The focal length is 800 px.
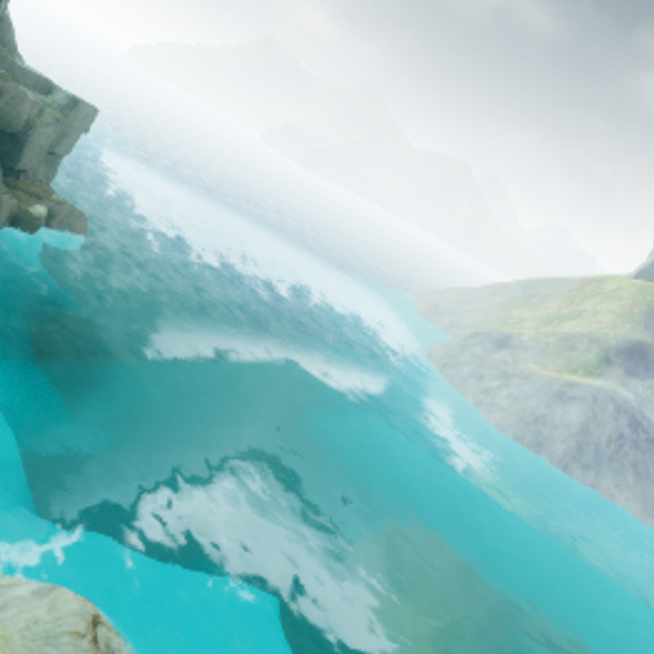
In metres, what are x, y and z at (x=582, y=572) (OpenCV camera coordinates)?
(11.66, 10.83, 36.99)

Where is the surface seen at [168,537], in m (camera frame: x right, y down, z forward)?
(-5.60, 7.41, 30.57)

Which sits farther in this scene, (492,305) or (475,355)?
(492,305)

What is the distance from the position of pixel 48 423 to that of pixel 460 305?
5290cm

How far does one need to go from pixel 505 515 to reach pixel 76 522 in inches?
777

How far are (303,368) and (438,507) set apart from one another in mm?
16308

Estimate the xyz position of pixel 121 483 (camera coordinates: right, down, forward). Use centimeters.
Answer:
(-790, 585, 3280)

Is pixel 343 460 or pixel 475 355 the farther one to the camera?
pixel 475 355

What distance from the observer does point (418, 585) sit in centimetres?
3576

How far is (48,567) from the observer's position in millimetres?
15834

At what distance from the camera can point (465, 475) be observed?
135 feet

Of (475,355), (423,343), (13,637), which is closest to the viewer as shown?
(13,637)

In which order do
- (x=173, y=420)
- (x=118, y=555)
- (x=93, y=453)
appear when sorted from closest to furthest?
(x=118, y=555) < (x=93, y=453) < (x=173, y=420)

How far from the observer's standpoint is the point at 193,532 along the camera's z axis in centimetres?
3143

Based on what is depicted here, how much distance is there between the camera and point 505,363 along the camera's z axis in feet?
163

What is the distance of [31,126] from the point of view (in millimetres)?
35972

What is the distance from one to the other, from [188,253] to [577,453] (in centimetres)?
4489

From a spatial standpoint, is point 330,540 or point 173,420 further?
point 173,420

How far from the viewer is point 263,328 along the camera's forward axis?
207ft

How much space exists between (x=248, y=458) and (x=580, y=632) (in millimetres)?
17282

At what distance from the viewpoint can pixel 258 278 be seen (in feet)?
252

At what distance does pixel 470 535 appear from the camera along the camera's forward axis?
126ft

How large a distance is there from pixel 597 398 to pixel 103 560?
3508cm
